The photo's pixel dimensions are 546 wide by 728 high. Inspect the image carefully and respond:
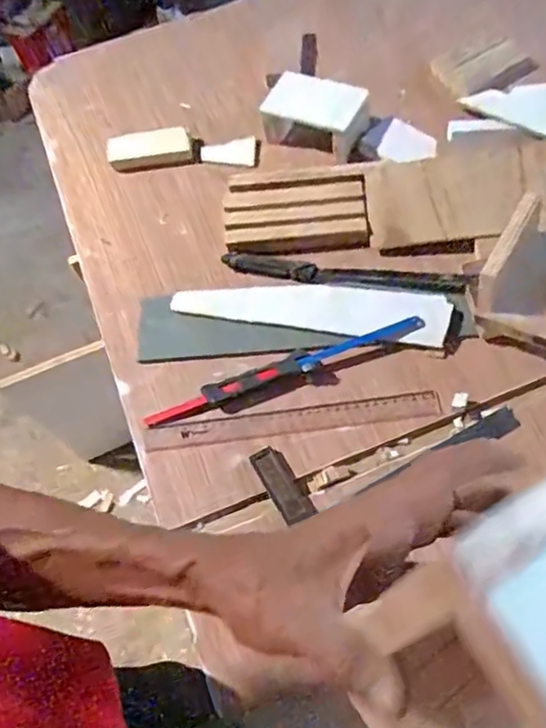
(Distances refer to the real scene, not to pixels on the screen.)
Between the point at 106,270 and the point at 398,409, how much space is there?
0.40 meters

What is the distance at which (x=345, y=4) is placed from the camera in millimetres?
985

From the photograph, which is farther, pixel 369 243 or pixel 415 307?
pixel 369 243

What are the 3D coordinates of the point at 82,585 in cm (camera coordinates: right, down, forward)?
(-9.8, 11.9, 31.8)

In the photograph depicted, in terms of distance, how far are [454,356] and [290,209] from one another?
10.81 inches

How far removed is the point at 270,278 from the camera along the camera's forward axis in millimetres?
733

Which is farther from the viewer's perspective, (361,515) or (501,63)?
(501,63)

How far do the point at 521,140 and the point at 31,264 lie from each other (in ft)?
4.99

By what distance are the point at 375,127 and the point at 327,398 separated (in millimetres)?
402

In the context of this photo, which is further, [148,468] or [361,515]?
[148,468]

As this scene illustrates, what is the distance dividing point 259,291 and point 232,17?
1.627 feet

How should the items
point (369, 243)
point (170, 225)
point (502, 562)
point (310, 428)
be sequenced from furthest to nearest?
point (170, 225)
point (369, 243)
point (310, 428)
point (502, 562)

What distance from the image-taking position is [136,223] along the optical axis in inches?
31.89

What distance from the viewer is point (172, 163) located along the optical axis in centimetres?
87.0

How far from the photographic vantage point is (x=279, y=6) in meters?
0.99

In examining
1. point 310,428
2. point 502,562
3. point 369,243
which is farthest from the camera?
point 369,243

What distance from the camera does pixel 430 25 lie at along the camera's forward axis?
0.95 metres

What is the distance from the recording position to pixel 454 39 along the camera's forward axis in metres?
0.95

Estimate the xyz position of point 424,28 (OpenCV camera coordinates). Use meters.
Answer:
(0.229, -0.477, 0.953)

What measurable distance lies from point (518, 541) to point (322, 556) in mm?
108

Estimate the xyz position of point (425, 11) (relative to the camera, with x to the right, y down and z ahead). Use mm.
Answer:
(232, -504, 961)

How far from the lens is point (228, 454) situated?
0.63 m

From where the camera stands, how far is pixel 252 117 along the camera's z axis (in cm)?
98.3
